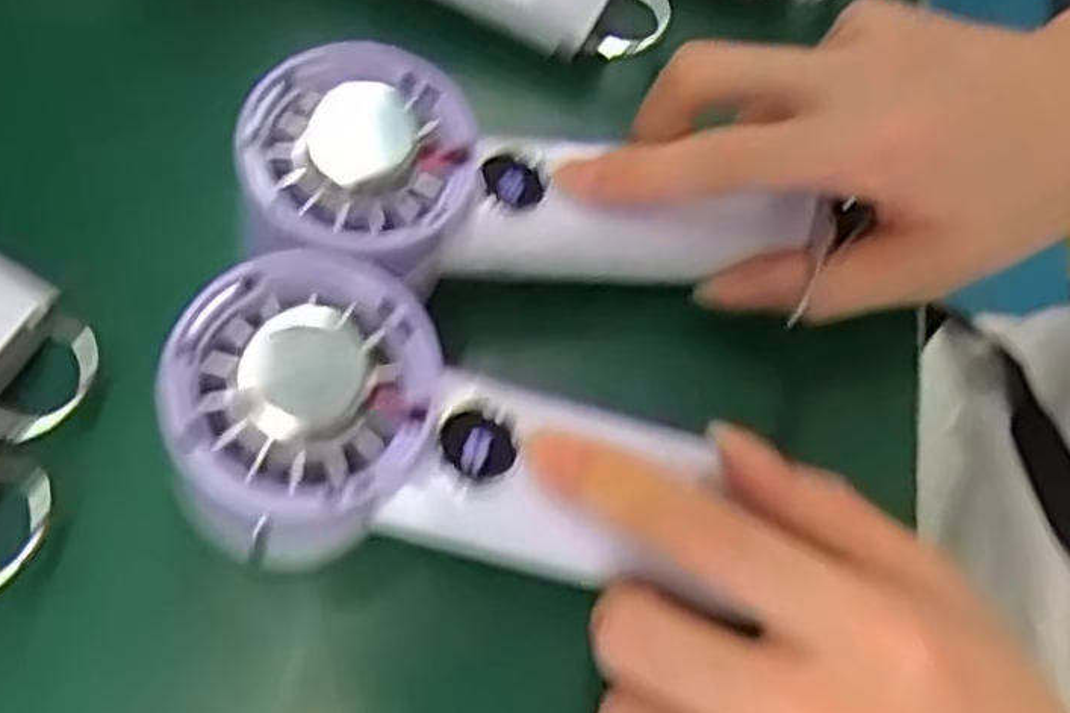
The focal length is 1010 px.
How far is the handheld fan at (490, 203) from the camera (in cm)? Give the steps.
Edge pixels: (239, 112), (807, 243)
Actual size ~ 16.3 cm
Apparent size = sqrt((807 - 239)**2 + (243 - 112)**2) = 583 px
Depth = focal length * actual size / apparent size = 1010 * 16.3 / 583 = 28.2 cm
